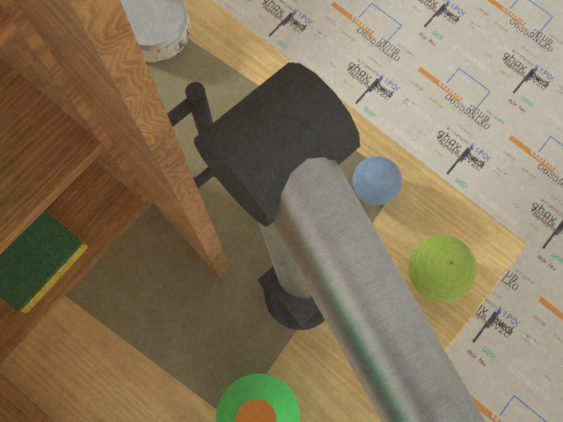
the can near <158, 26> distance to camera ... 710 mm
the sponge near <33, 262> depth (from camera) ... 638 mm
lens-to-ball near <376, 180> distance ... 648 mm
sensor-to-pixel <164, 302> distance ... 666 mm
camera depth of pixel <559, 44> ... 1581 mm
